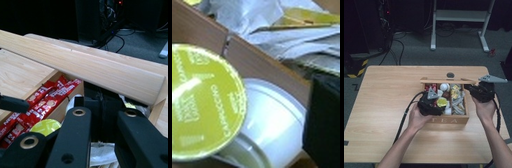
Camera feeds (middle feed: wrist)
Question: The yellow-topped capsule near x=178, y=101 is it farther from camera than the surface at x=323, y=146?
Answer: yes

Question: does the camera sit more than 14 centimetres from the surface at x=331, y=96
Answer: no

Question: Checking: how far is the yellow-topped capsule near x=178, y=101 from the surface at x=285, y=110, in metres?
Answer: 0.057 metres

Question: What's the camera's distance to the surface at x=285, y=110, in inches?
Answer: 6.5 inches

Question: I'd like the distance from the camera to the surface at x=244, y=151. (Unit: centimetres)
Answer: 15.8 centimetres

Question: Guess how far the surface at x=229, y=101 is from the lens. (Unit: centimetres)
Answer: 13.3 centimetres

